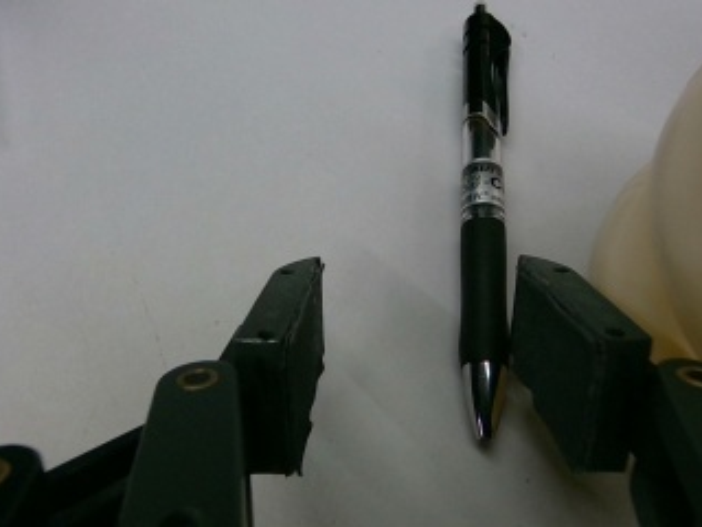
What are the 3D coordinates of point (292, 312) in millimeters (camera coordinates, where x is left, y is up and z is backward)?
(9, -8, -78)

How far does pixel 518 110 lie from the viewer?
0.152m

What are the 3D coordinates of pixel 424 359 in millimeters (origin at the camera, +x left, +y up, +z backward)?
(-18, -23, -116)

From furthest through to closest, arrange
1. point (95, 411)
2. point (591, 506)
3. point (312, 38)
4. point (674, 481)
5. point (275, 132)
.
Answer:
point (312, 38) → point (275, 132) → point (95, 411) → point (591, 506) → point (674, 481)

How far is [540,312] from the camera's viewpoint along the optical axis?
3.14 inches

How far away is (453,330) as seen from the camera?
0.390ft

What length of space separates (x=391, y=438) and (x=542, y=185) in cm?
8.4

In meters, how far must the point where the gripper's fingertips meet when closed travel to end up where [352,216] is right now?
0.037

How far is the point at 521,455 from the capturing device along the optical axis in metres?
0.103

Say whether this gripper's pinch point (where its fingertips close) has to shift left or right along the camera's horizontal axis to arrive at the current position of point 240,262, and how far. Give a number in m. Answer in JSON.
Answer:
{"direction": "left", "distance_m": 0.046}

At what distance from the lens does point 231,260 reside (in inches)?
5.37

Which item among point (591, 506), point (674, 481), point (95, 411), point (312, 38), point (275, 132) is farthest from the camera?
point (312, 38)

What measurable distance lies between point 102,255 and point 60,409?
44 mm

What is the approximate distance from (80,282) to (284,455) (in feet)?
0.317

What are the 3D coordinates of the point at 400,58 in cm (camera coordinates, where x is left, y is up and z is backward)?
(-1.8, 7.4, -17.0)

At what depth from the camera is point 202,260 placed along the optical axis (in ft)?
0.451

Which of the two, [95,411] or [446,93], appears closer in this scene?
[95,411]

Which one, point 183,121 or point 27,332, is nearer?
point 27,332

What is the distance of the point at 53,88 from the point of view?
0.597ft

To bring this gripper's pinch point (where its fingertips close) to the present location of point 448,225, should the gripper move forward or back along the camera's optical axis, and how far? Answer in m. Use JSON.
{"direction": "forward", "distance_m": 0.022}

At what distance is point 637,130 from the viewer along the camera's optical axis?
0.143 meters

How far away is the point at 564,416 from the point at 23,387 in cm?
12.8

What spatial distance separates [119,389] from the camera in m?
0.121

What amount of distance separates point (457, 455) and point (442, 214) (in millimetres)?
65

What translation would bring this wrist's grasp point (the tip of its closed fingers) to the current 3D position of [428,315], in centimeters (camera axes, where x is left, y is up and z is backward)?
(-0.5, -0.7, -1.0)

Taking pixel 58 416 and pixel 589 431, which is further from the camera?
pixel 58 416
